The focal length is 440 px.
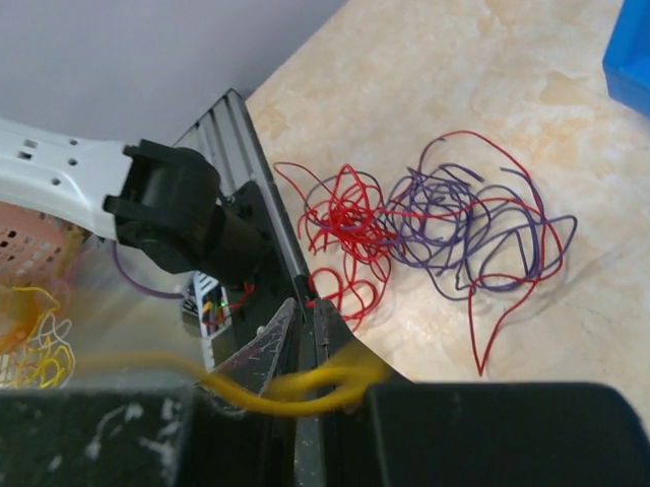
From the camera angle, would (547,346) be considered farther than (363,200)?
No

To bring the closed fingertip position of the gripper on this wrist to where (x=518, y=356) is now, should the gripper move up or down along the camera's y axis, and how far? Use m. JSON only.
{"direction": "down", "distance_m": 0.046}

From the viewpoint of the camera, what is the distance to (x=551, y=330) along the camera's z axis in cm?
25.8

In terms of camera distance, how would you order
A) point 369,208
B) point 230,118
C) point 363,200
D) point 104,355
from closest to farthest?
point 369,208
point 363,200
point 104,355
point 230,118

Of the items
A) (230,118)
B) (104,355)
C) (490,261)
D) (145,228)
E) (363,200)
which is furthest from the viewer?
(230,118)

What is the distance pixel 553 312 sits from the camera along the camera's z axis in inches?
10.30

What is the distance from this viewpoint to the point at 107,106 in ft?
1.960

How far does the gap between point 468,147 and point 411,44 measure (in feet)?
0.518

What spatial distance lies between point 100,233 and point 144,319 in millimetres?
209

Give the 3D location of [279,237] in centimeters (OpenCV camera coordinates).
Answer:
(-4.5, -0.5, 43.4)

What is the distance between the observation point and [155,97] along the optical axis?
61.1cm

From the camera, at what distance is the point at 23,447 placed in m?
0.030

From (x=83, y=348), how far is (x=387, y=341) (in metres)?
0.443

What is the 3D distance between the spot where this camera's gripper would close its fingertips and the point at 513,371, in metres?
0.171

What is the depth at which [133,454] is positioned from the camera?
0.030 metres

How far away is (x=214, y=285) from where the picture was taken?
46.5 centimetres

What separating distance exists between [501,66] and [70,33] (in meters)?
0.494

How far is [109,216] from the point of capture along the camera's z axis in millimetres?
315

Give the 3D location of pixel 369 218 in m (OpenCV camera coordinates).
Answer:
(0.035, -0.020, 0.351)

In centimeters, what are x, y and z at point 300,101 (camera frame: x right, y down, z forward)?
(-3.0, -16.7, 51.9)

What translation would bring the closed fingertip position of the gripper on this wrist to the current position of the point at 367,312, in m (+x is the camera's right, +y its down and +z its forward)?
(0.037, 0.032, 0.188)

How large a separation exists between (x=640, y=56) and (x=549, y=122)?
0.262 ft

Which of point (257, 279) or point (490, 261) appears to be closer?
point (490, 261)

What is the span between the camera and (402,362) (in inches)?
12.03

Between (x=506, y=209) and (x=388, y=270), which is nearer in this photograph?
(x=506, y=209)

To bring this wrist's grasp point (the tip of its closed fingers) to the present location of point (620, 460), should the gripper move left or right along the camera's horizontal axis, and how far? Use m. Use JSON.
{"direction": "right", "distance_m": 0.026}

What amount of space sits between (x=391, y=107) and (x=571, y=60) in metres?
0.153
